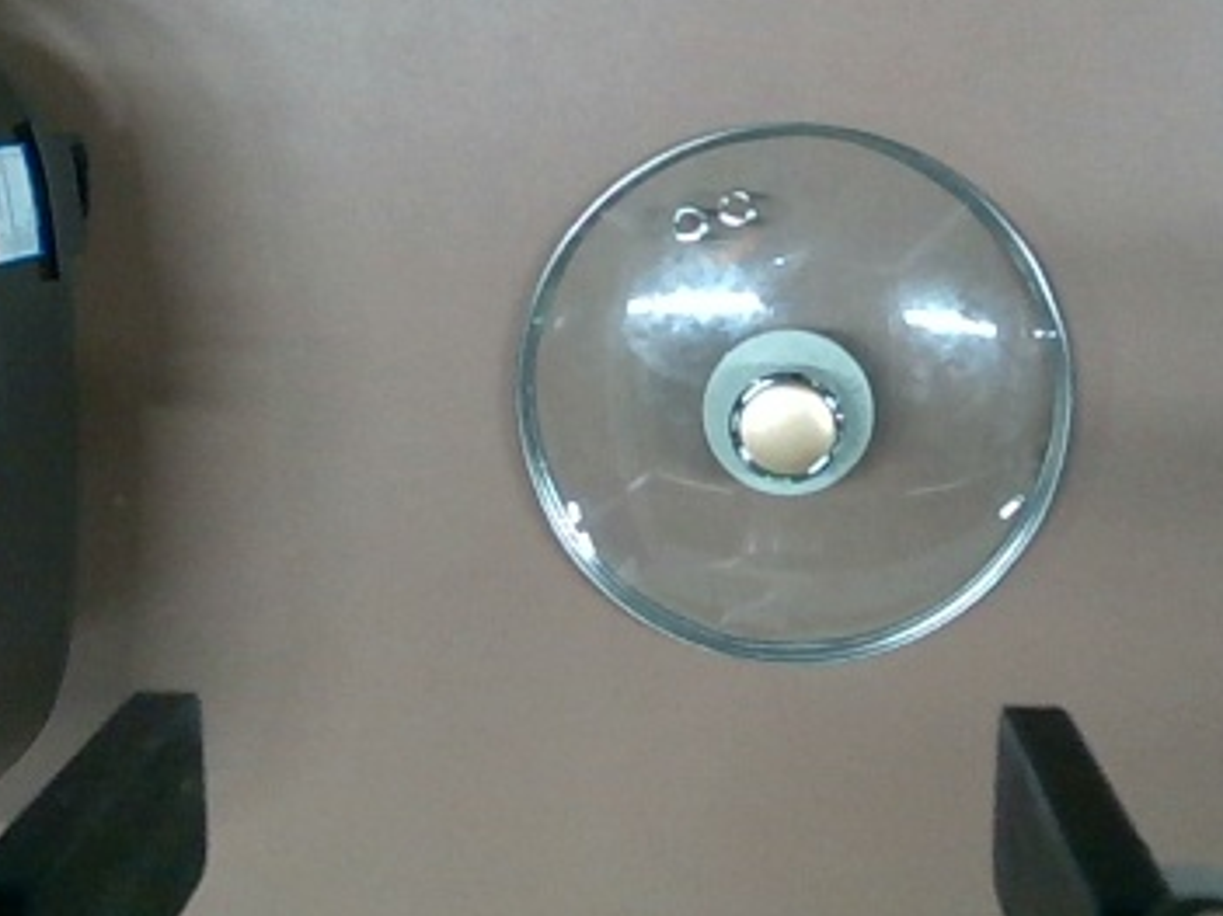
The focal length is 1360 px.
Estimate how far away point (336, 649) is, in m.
0.624
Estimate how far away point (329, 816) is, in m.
0.635
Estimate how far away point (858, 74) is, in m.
0.575
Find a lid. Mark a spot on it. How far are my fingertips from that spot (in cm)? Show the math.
Where the fingertips would meet: pixel (602, 779), depth: about 16.4 cm
Lid: pixel (796, 350), depth: about 55.4 cm
Ahead = object depth - fingertip depth = 55.4 - 16.4 = 39.0 cm
Right of the fingertips: about 5.5 cm
Down from the fingertips: about -2.9 cm
Distance = sqrt(ahead^2 + right^2 + down^2) = sqrt(39.0^2 + 5.5^2 + (-2.9)^2) = 39.5 cm
